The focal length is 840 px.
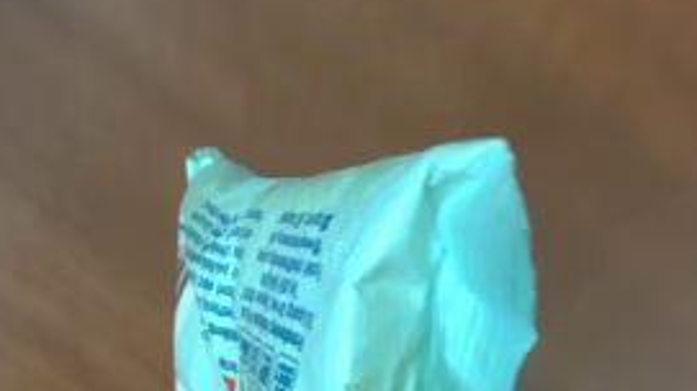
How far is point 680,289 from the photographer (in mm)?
241

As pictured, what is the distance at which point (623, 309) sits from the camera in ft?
0.800

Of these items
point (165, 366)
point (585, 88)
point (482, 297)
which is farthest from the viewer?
point (165, 366)

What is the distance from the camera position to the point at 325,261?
0.254 feet

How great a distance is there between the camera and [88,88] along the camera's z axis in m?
0.241

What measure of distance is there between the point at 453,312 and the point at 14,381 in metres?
0.227

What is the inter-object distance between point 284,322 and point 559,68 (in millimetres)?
169

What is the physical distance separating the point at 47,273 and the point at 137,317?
0.030 metres

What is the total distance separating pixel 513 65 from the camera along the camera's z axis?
0.759 feet

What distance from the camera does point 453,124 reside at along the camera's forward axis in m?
0.236

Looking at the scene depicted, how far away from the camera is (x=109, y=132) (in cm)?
24.3

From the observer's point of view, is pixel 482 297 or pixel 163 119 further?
pixel 163 119

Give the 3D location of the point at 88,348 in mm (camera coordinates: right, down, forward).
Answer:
(-81, 48, 259)

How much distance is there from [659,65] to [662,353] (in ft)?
0.278

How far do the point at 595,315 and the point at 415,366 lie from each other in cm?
18.7

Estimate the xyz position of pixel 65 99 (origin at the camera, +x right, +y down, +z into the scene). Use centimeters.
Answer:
(-8.1, -2.7, 24.2)

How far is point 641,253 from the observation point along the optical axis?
24.0 centimetres

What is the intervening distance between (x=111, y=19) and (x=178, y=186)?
50 mm

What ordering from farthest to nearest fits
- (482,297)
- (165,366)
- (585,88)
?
1. (165,366)
2. (585,88)
3. (482,297)

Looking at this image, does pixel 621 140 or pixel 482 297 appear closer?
pixel 482 297

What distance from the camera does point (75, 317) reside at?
25.7cm

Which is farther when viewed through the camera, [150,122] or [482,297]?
[150,122]

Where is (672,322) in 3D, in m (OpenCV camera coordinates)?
(0.096, 0.038, 0.243)
